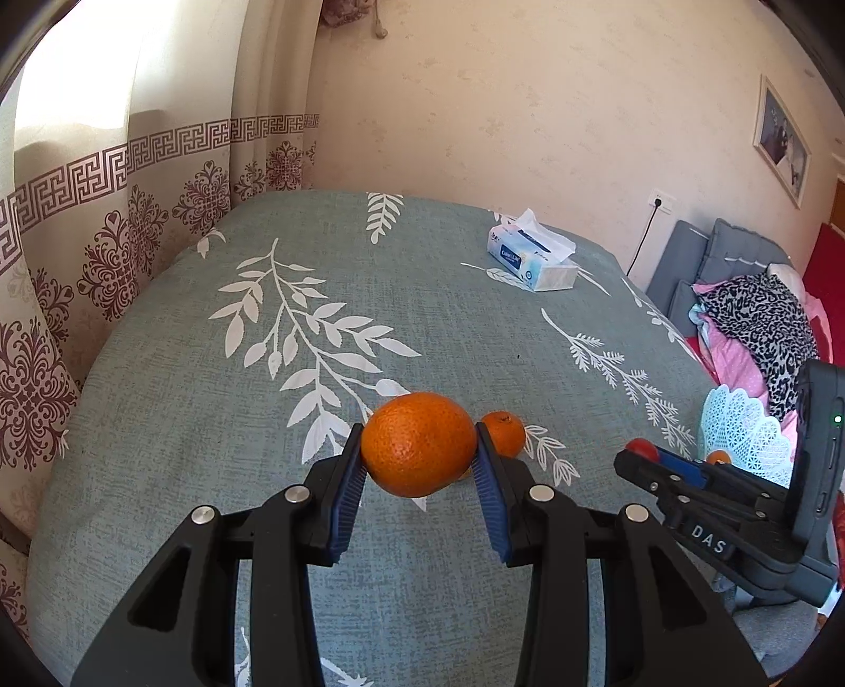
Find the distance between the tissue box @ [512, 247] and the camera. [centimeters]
Looks like 44.8 centimeters.

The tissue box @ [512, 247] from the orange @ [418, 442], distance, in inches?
Best guess: 16.5 inches.

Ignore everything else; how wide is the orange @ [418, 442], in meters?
I'd say 0.037 meters.

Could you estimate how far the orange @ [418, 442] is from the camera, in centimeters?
It's 9.5 centimeters away.

